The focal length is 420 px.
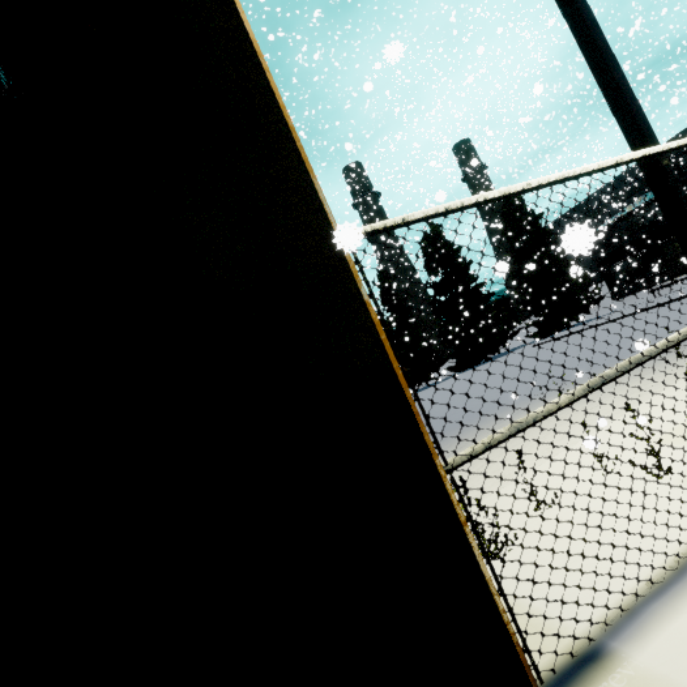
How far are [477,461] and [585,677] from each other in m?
5.80

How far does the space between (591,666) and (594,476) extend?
2838 millimetres

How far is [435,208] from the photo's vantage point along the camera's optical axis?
2887mm

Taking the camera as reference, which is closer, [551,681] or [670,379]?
[551,681]

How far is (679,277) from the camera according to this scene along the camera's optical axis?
33950 millimetres

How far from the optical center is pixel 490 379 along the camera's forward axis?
21187 millimetres

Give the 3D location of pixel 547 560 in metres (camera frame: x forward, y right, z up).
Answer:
(3.49, 1.82, -1.90)

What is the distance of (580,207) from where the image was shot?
7655 centimetres

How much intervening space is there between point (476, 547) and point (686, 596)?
1.55 m

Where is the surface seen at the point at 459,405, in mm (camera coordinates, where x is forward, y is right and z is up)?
(16688, 4884, -2559)

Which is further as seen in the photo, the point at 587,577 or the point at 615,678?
the point at 587,577

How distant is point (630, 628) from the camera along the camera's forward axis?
2422 mm

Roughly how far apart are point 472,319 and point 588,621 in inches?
1451

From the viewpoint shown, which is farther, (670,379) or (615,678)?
(670,379)

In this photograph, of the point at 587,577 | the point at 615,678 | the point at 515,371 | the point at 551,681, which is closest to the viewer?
the point at 615,678

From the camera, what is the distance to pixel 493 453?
312 inches

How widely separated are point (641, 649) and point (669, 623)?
26cm

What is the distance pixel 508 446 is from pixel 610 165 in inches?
230

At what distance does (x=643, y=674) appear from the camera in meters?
2.11

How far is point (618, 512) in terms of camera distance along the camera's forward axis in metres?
3.71

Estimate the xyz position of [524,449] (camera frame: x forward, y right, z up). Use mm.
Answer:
(7321, 3353, -1943)

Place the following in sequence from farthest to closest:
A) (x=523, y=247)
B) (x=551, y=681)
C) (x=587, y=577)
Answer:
1. (x=523, y=247)
2. (x=587, y=577)
3. (x=551, y=681)

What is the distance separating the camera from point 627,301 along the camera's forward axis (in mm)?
40243
